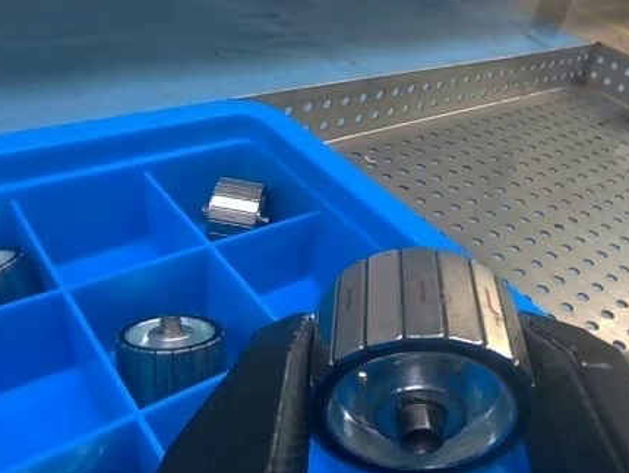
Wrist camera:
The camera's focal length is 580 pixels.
The spot at column 423, row 322 appears at a camera distance of 3.3 inches.
The camera sees the spot at column 505, row 309 at a depth of 3.6 inches.
Comparing the spot at column 211, row 60 with the spot at column 360, row 287, the object at greater depth is the spot at column 211, row 60.
In camera coordinates, the spot at column 206, row 230 has a depth of 9.4 inches.
The spot at column 242, row 51 sits 18.1 inches from the camera.
The Euclidean distance from the spot at column 505, row 309 to the spot at column 211, row 60 measures 15.2 inches.
The spot at column 612, row 183 appears at a camera distance of 15.2 inches.
